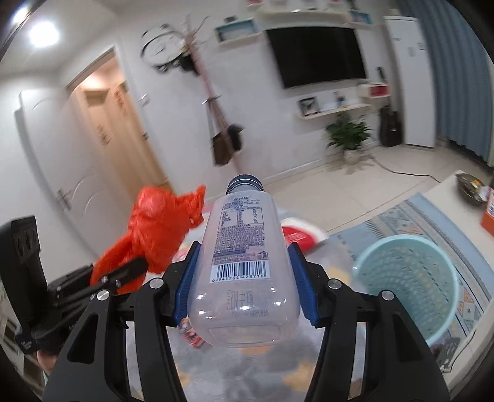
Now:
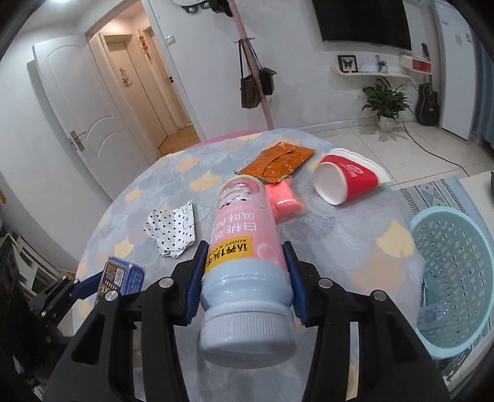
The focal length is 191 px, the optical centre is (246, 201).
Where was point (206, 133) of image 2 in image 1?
[182, 189]
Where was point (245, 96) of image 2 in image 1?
[217, 153]
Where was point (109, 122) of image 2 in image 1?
[92, 181]
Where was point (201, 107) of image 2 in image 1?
[177, 166]
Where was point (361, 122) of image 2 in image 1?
[328, 159]
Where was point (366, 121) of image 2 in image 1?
[332, 157]
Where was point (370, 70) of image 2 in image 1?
[330, 108]
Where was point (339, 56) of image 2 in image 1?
[300, 101]
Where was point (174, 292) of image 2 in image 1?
on the gripper
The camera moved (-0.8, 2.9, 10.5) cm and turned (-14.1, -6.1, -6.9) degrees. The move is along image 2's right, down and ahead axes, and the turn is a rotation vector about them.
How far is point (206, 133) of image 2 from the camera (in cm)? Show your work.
In image 1: (182, 189)
Lens distortion: small
Without the rotation = (182, 189) rotated by (14.1, 6.1, 6.9) degrees = (206, 135)
Parallax in y = 135 - 133 = 2 px, too small to triangulate
Estimated depth: about 178.6 cm
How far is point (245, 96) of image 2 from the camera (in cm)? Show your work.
In image 1: (217, 153)
Lens distortion: too large to triangulate
Estimated depth: about 123.8 cm
